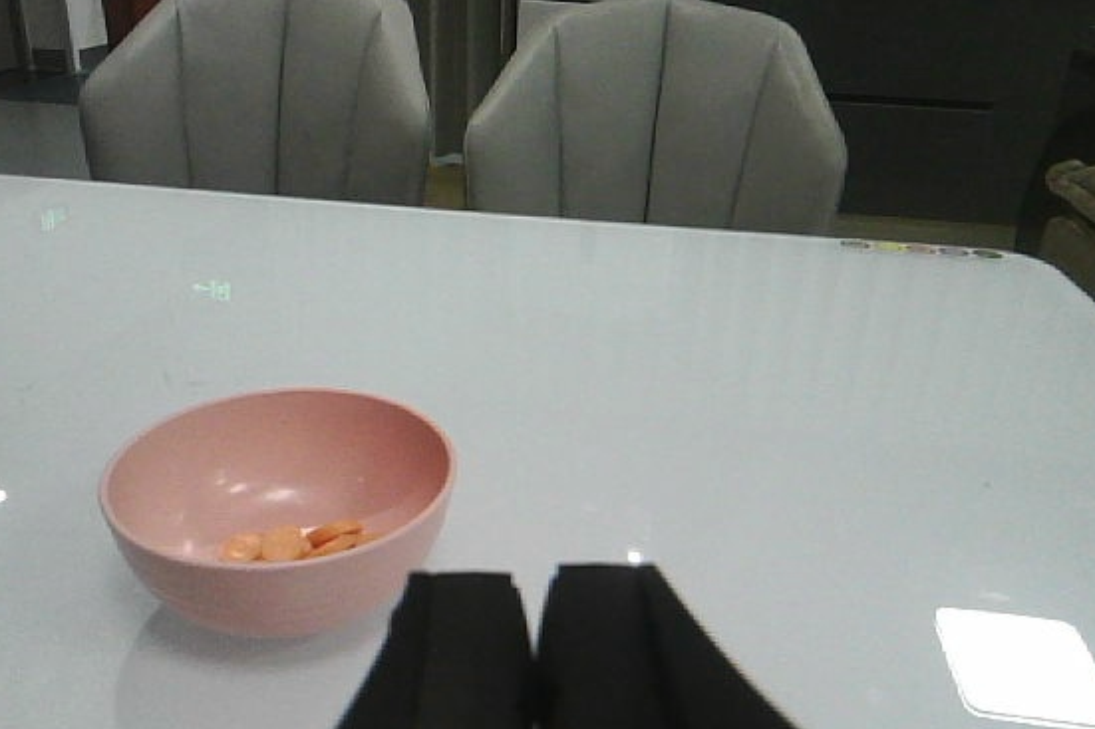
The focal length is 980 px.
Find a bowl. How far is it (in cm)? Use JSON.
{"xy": [281, 507], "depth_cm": 43.0}
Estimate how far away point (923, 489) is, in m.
0.50
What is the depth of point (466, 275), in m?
0.76
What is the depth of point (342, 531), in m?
0.41
